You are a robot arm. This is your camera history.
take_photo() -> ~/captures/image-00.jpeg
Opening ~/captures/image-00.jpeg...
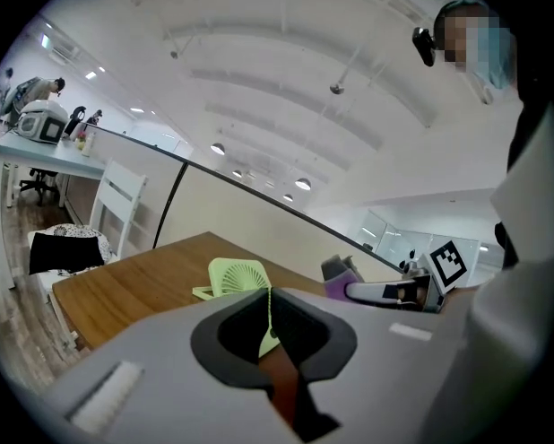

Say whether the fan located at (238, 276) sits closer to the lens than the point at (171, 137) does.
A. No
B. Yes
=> B. Yes
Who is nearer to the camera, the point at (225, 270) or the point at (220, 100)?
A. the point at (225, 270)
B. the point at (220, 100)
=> A. the point at (225, 270)
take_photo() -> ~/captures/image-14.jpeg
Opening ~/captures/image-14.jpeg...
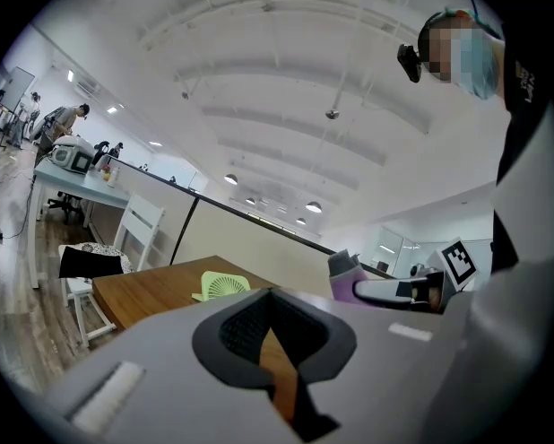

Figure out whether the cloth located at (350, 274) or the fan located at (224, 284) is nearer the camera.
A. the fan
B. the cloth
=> B. the cloth
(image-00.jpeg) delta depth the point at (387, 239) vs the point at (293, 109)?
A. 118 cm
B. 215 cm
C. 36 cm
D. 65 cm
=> D. 65 cm
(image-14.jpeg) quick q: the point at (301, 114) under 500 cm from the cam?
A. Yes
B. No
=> A. Yes
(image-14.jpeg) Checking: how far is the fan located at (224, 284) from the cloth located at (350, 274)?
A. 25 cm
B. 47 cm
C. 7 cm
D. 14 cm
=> A. 25 cm
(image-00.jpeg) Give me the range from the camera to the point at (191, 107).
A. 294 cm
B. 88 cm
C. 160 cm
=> A. 294 cm
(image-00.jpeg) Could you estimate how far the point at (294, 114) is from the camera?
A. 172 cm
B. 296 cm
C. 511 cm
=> B. 296 cm
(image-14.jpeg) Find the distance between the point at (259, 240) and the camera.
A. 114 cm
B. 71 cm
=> B. 71 cm
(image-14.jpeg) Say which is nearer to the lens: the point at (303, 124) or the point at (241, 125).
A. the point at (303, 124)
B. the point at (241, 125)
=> A. the point at (303, 124)
